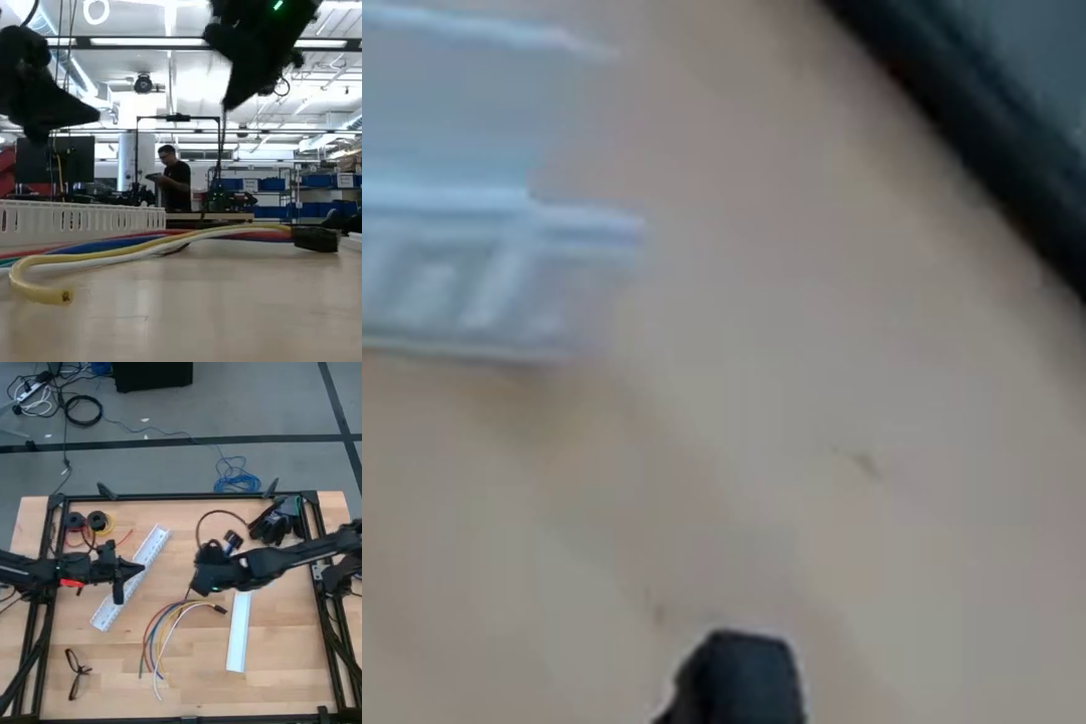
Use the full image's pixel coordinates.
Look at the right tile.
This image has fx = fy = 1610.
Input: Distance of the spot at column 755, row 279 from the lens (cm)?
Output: 39.0 centimeters
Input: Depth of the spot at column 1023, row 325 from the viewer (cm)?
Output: 42.3 centimeters
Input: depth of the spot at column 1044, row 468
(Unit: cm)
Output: 40.1 centimeters
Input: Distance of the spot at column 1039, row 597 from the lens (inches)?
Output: 15.0 inches
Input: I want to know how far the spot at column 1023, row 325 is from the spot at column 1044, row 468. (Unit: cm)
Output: 4.1 centimeters
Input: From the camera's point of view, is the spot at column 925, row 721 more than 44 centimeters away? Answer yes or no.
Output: No
